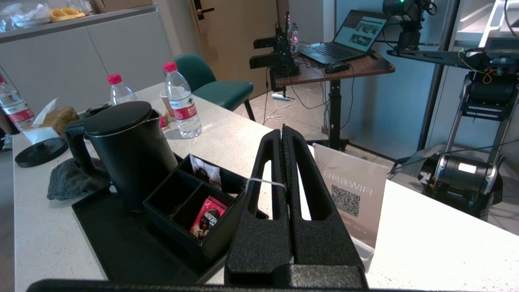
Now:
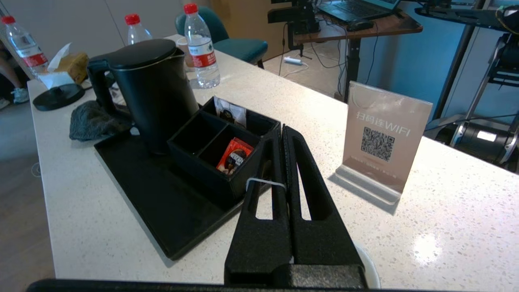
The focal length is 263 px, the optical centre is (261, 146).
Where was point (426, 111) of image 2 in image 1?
[384, 174]
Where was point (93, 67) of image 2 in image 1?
[71, 132]
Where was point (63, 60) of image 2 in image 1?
[49, 115]
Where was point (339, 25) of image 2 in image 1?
[318, 67]
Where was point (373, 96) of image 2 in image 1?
[335, 158]
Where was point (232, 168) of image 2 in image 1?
[207, 229]
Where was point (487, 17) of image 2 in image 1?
[451, 58]
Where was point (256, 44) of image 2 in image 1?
[241, 86]
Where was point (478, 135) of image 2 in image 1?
[459, 167]
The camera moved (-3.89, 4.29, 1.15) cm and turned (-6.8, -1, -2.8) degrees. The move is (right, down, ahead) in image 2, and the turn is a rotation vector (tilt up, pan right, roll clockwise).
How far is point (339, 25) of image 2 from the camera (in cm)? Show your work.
Match in image 1: (318, 67)
Lens distortion: small
Corrected for the turn = (318, 67) rotated by (6.8, 1, 2.8) degrees = (330, 34)
Disparity in x = 330 - 339 = -9 px, too small to triangulate
Depth ≈ 114.6 cm
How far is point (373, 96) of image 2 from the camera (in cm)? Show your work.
Match in image 1: (335, 158)
Lens distortion: small
Corrected for the turn = (335, 158) rotated by (6.8, 1, 2.8) degrees = (340, 130)
Disparity in y = 130 - 96 = 34 px
Pixels from centre = 130 - 146 = -16 px
Depth = (focal length × move down - pixels from centre × move ahead) / disparity = (263 × 4.29 - (-16) × 1.15) / 34 = (1128.27 - (-18.4)) / 34 = 1146.67 / 34 = 33.7 cm
